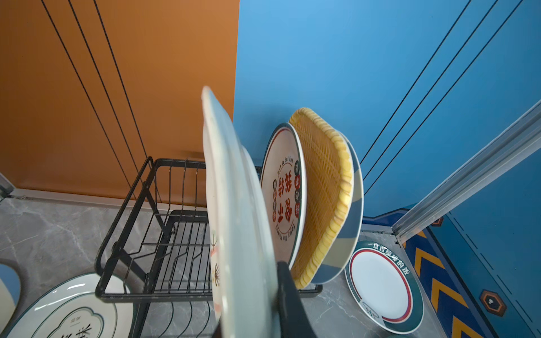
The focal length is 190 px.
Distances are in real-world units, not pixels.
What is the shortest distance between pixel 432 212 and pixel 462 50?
1.410 ft

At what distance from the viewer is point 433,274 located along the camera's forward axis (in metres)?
0.549

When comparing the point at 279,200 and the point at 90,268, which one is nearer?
the point at 279,200

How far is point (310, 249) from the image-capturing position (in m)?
0.208

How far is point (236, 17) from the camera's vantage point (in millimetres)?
281

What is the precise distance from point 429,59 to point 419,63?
0.048ft

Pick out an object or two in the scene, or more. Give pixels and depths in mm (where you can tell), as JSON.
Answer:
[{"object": "cream plate", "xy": [234, 223]}, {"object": "woven plate", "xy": [324, 190], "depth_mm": 215}, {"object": "striped plate", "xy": [352, 228], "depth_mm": 186}]

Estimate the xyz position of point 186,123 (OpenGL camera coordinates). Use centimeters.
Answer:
(-16.7, 8.3, -40.3)

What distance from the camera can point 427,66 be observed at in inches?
12.84

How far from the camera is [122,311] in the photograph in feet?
1.231

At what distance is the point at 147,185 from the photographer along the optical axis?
31.3 cm

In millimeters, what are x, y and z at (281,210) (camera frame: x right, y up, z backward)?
(24, -62, -276)

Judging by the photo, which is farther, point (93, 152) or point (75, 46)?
point (93, 152)

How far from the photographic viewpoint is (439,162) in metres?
0.475

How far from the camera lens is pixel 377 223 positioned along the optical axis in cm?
66.1

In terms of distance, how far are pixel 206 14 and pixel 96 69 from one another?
0.725 feet

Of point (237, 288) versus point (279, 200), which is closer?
point (237, 288)

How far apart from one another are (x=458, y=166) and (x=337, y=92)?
399mm
